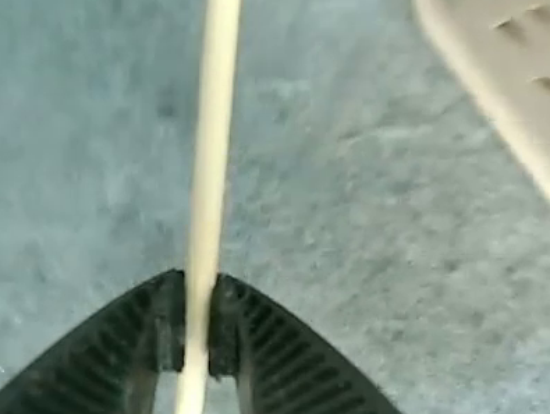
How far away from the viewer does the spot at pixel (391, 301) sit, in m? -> 0.187 m
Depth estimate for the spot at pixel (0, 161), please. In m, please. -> 0.172 m
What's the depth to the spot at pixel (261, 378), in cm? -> 10.0 cm
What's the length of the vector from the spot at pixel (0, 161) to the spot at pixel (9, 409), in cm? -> 10.3 cm
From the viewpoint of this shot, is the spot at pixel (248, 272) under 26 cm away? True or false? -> true
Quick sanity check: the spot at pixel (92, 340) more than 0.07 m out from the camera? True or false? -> true
